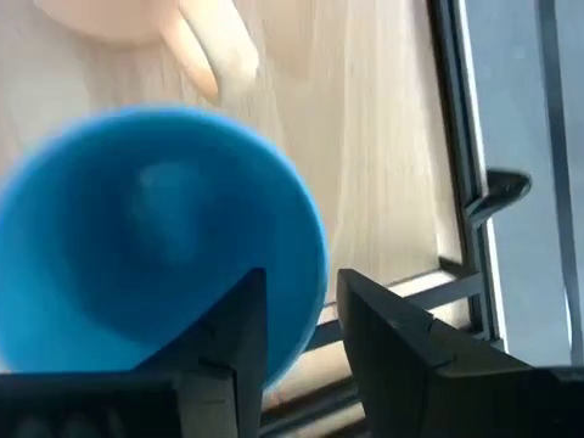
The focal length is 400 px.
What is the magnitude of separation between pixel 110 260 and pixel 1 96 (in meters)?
0.232

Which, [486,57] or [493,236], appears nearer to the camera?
[493,236]

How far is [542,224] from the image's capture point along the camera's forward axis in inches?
61.32

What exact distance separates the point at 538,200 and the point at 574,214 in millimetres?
201

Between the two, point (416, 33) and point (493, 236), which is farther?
point (493, 236)

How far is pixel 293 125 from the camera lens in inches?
7.80

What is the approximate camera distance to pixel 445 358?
0.209 feet

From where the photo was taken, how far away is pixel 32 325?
9.2 cm

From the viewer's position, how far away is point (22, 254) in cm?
9.1

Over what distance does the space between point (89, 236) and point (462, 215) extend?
0.366 metres

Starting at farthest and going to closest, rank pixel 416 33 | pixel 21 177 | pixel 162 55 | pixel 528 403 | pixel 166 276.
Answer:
pixel 416 33, pixel 162 55, pixel 166 276, pixel 21 177, pixel 528 403

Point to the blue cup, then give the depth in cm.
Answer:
(150, 237), 14.8 cm

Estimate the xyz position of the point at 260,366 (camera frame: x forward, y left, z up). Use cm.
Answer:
(8.6, 0.7, -3.2)

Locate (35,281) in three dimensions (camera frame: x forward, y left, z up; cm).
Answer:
(9.7, 6.5, -1.6)

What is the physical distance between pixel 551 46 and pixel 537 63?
89 millimetres

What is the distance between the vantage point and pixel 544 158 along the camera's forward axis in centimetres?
152.1

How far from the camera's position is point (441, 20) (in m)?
0.367

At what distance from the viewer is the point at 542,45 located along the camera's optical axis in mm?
1453
